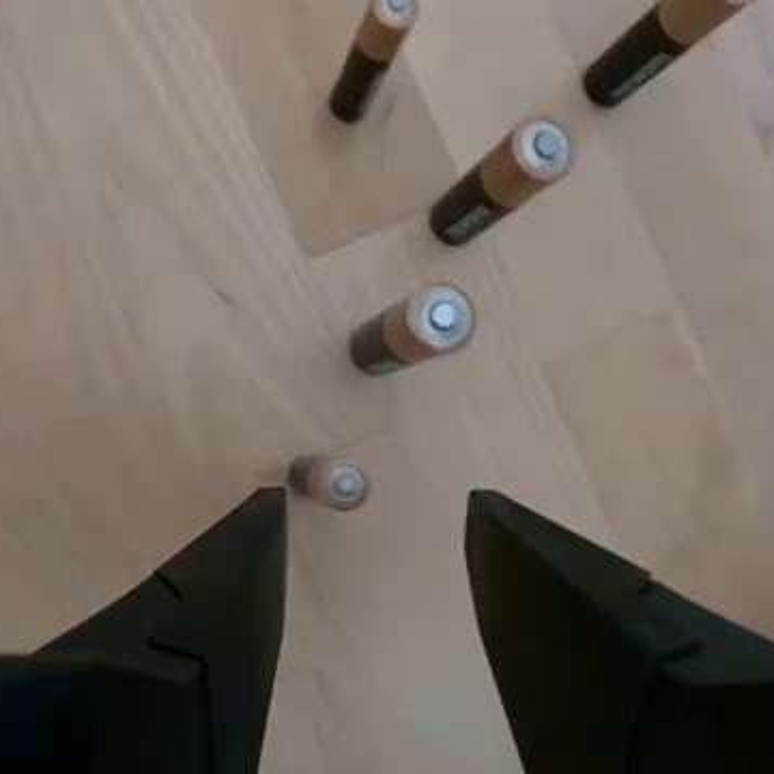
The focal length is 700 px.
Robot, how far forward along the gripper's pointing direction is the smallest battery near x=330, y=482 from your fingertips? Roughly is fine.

2 centimeters

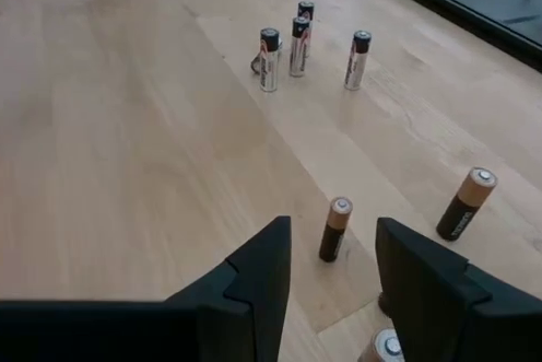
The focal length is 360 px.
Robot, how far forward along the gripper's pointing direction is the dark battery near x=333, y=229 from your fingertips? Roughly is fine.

5 centimeters

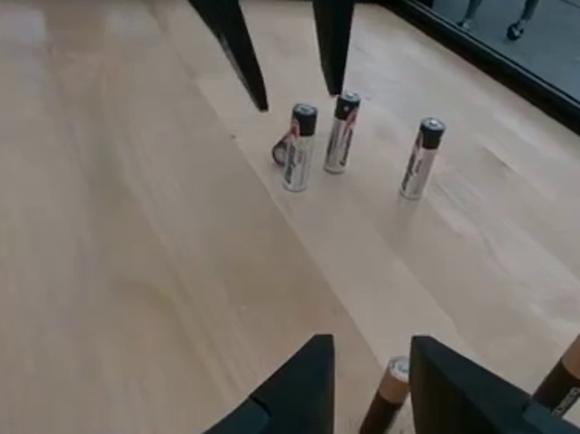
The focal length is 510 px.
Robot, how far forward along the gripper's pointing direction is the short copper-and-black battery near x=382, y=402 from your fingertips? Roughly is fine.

4 centimeters

